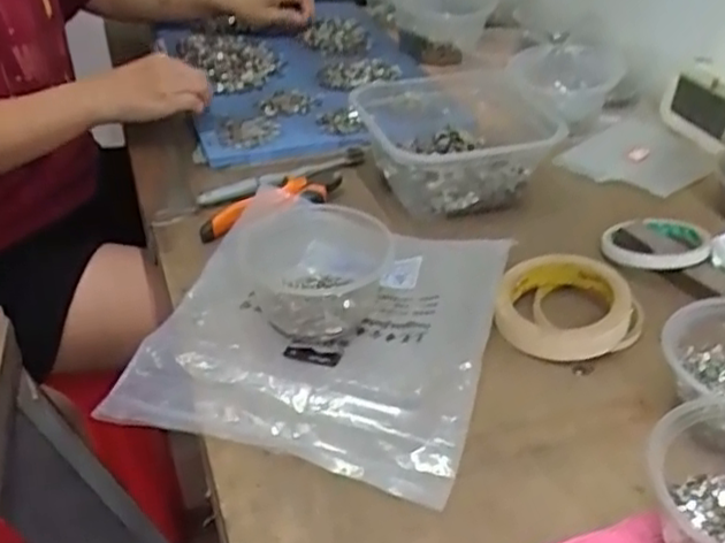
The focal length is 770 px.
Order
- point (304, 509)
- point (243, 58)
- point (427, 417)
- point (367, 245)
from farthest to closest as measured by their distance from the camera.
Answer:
point (243, 58)
point (367, 245)
point (427, 417)
point (304, 509)

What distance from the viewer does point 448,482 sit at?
0.46 meters

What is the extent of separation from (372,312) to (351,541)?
195 millimetres

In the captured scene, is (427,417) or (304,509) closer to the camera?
(304,509)

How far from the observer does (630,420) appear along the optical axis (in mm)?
506

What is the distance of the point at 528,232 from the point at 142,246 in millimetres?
445

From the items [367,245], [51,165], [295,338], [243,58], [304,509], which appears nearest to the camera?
[304,509]

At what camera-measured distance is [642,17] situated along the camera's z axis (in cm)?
108.8

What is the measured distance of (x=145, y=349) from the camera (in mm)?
545

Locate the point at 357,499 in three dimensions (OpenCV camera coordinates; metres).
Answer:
(-0.003, 0.134, 0.450)

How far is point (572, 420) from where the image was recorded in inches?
19.89

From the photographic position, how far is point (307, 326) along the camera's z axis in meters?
0.56

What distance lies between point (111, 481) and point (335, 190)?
1.268ft

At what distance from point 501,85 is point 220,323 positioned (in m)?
0.40

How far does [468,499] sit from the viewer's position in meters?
0.45

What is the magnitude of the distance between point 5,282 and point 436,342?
0.58m

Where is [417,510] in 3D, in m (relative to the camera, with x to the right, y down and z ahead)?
(0.032, 0.139, 0.446)

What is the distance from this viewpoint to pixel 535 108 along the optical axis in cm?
82.3

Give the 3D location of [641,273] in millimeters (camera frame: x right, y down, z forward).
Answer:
(228, 1, 624)

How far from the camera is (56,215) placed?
83.7 centimetres

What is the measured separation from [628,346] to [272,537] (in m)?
0.29

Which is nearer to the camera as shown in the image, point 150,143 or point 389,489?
point 389,489

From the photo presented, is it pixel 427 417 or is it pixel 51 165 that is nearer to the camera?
pixel 427 417
